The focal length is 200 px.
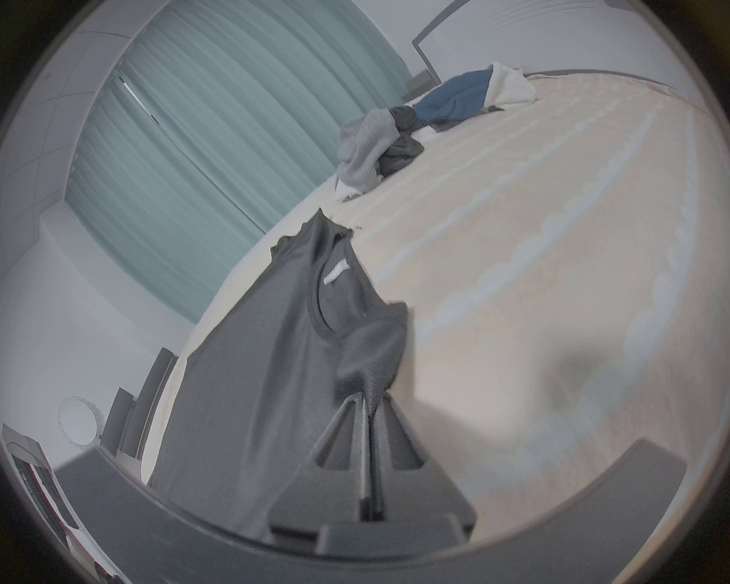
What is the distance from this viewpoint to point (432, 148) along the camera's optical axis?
1.063ft

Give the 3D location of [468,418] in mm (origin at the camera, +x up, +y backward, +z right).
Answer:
(-54, -69, 44)

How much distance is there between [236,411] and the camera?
162 mm

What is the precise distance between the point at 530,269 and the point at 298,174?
5.359 ft

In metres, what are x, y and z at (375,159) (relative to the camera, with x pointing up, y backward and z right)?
(0.231, -0.304, 0.019)

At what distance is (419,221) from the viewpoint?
185 millimetres

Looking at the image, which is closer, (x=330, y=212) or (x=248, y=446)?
(x=248, y=446)

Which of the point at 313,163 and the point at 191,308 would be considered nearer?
the point at 313,163

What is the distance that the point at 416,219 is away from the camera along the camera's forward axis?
0.190 m

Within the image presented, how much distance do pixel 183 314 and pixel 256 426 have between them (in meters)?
2.824

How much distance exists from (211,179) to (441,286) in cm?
188.8

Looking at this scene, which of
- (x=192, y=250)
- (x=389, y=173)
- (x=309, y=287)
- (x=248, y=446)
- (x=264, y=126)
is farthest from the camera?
(x=192, y=250)

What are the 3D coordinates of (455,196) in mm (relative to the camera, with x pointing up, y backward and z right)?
(96, -174, 90)

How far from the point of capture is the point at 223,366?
0.247m

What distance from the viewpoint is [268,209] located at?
4.714 feet

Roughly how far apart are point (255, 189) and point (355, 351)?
170.5 centimetres

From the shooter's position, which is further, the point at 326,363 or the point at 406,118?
the point at 406,118

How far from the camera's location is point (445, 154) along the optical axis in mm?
262

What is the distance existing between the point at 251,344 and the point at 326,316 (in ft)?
0.466

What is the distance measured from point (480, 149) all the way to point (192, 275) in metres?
2.420

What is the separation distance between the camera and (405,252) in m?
0.168

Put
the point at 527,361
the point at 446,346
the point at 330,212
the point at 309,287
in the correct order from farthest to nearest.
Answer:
the point at 330,212 → the point at 309,287 → the point at 446,346 → the point at 527,361

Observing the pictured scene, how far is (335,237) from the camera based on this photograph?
0.268 metres
